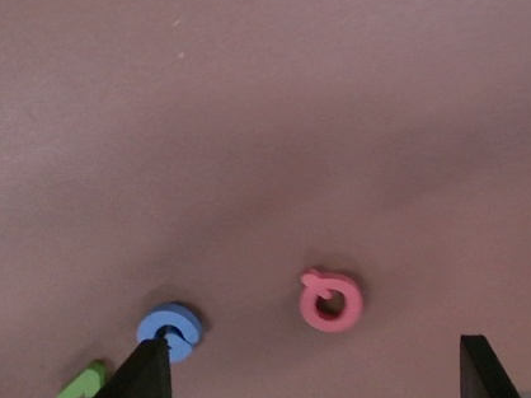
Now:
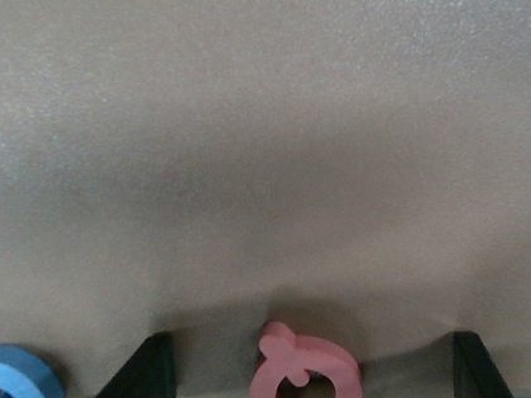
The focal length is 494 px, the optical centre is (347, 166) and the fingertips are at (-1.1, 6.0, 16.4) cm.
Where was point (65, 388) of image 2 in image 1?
[201, 322]
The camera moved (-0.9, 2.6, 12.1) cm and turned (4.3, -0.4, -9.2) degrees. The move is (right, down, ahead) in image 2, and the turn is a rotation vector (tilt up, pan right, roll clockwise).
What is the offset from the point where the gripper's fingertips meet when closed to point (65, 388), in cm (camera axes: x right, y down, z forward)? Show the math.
Same point in image 1: (201, 322)
Lens distortion: small
Without the rotation = (201, 322) rotated by (-4.3, 0.4, 9.2) degrees = (175, 337)
Disparity in x = 175 − 65 = 110 px
Pixels from centre = 175 − 347 = -172 px
Depth = (focal length × move right − pixels from centre × move ahead) / disparity = (494 × (-0.9) − (-172) × 12.1) / 110 = (-444.6 − (-2081.2)) / 110 = 1636.6 / 110 = 14.9 cm
Right of the camera = (x − centre x) × depth / focal length = (65 − 347) × 14.9 / 494 = -8.5 cm
Down from the camera = (y − centre y) × depth / focal length = (388 − 166) × 14.9 / 494 = 6.7 cm
From the fingertips = (right, down, depth) − fingertips = (-8.5, 6.7, 14.9) − (-1.1, 6.0, 16.4) = (-7.4, 0.7, -1.5) cm
Would the fingertips close on that exact spot? no
